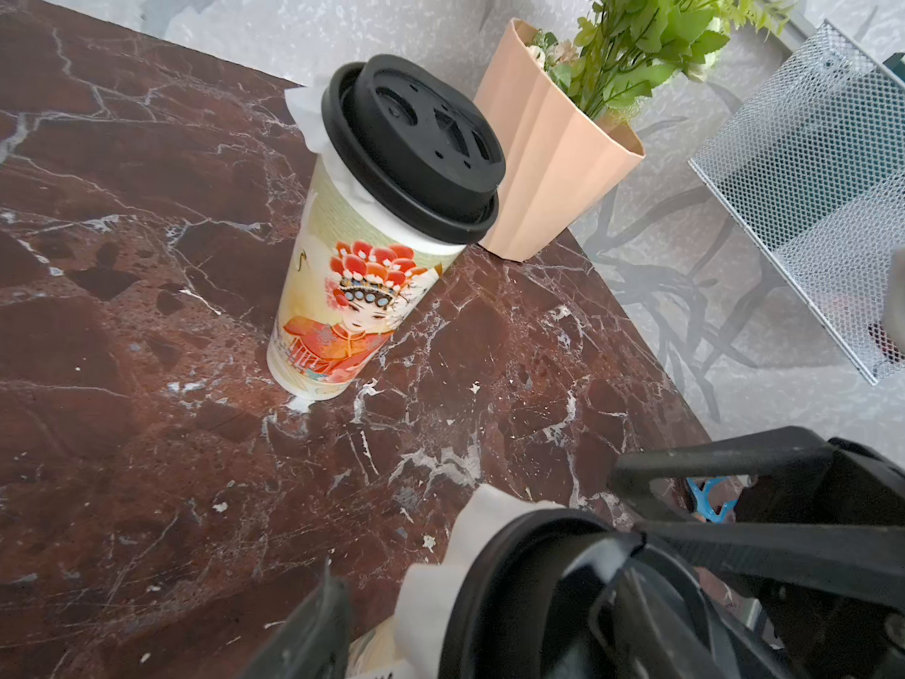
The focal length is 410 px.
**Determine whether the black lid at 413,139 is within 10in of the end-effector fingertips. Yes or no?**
yes

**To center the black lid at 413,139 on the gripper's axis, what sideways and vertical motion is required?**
1.0in to the left; 3.5in up

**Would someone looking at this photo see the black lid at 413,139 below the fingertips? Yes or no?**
no

